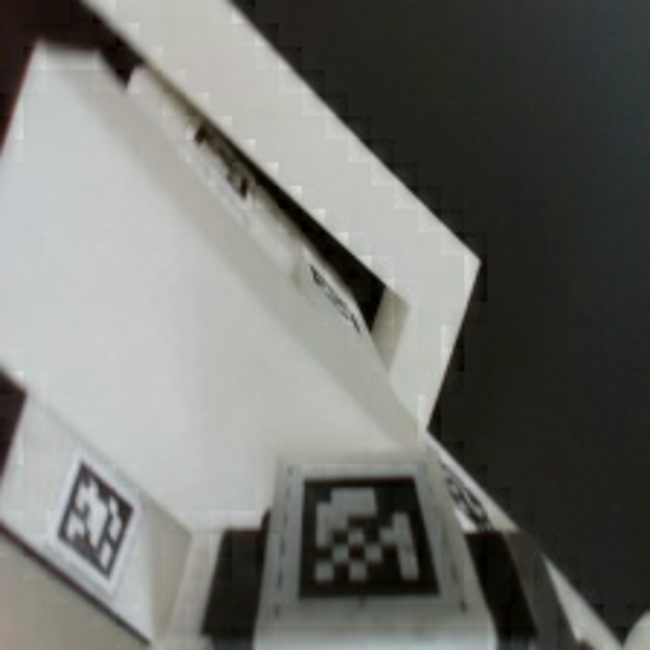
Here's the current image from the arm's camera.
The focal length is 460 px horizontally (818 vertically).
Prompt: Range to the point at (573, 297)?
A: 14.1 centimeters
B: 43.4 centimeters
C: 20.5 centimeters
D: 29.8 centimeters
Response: C

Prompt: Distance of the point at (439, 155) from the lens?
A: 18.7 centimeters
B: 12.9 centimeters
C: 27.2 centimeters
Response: A

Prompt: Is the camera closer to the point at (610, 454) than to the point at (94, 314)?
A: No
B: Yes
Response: A

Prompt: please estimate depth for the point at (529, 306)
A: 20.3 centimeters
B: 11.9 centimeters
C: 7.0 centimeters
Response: A

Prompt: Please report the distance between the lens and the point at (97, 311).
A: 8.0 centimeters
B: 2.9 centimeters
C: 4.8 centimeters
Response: A

